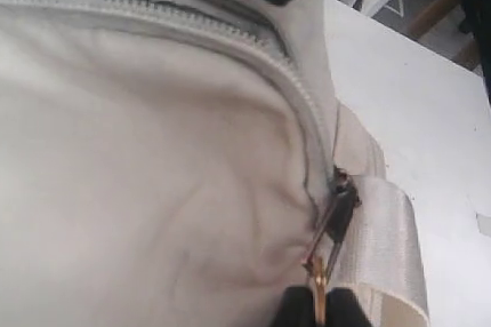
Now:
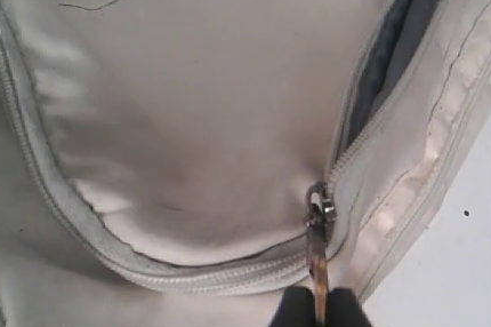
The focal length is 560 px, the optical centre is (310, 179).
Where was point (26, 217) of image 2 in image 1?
out of view
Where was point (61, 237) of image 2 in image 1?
out of view
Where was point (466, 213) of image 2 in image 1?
out of view
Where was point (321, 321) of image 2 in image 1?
on the gripper
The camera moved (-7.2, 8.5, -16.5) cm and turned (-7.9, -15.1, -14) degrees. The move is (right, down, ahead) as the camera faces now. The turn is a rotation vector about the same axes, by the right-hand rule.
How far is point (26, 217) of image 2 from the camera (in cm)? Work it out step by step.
Same point in image 1: out of view, so can't triangulate
Estimated depth: about 24.8 cm
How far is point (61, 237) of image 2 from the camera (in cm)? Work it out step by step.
Same point in image 1: out of view, so can't triangulate
Estimated depth: about 25.0 cm
